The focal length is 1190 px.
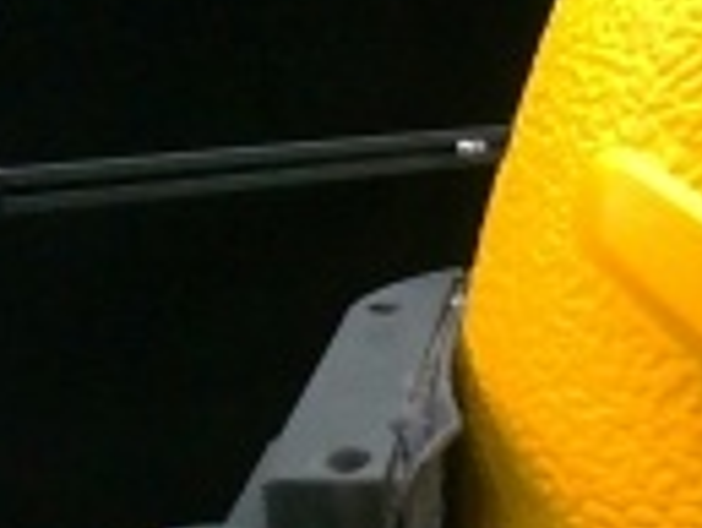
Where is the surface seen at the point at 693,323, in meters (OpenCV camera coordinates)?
(0.021, 0.004, 0.071)

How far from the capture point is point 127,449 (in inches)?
46.63

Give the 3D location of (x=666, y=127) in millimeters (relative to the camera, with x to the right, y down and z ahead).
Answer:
(20, -9, 72)

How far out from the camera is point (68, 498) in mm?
1168

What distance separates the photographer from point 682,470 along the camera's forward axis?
0.07 meters

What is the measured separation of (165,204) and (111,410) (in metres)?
0.21

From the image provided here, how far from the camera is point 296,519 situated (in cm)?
7.5

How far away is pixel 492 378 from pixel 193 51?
44.28 inches

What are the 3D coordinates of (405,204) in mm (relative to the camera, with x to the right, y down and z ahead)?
(60, -62, 1249)

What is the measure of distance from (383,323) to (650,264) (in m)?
0.03

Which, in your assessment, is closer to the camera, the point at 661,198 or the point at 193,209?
the point at 661,198

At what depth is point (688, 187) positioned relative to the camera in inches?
2.79

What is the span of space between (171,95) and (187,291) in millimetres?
185

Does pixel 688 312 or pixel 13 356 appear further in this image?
pixel 13 356

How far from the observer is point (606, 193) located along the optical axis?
7.4 cm

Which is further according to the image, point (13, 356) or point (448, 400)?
point (13, 356)

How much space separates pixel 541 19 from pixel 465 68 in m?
0.11

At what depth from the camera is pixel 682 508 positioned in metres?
0.07

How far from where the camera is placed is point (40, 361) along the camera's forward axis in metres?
1.15

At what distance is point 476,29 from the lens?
1295 mm

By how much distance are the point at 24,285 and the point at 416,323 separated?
3.540 feet
